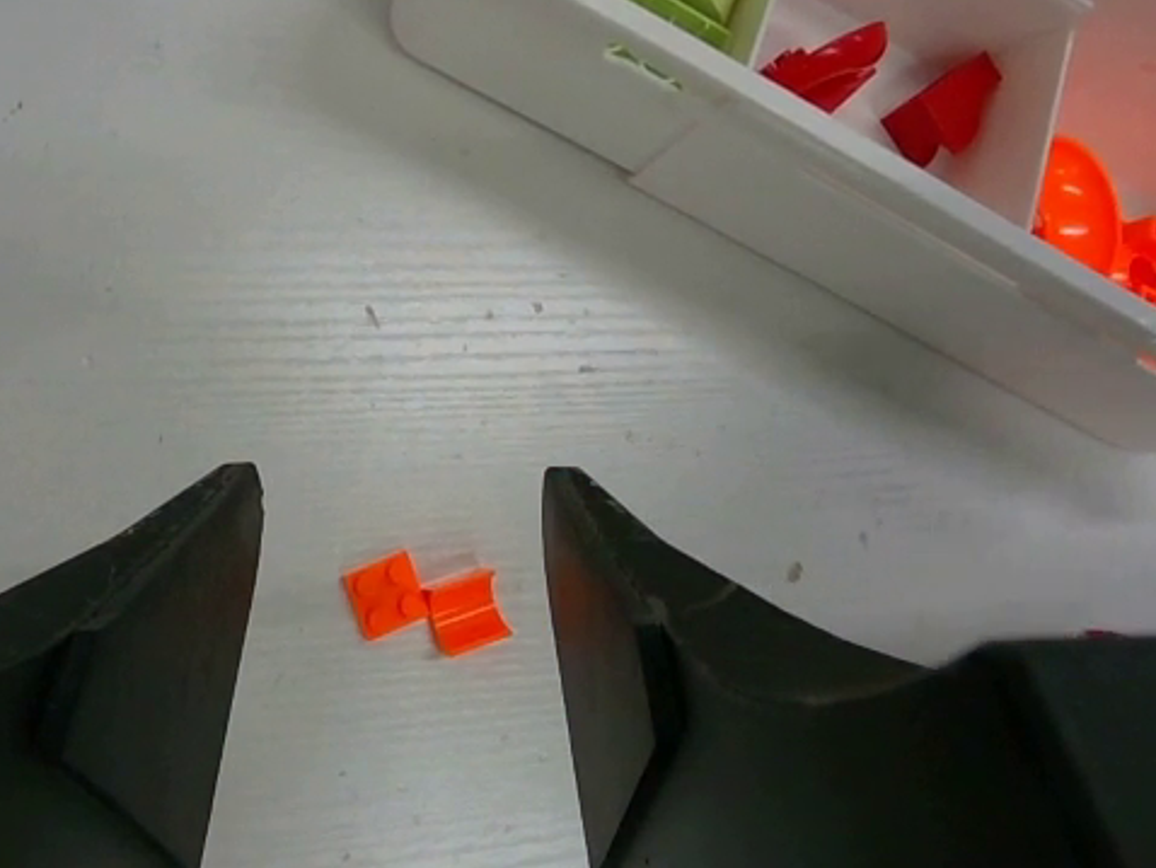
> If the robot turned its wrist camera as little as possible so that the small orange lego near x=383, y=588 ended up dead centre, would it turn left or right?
Left.
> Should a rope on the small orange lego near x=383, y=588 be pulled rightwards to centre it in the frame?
Yes.
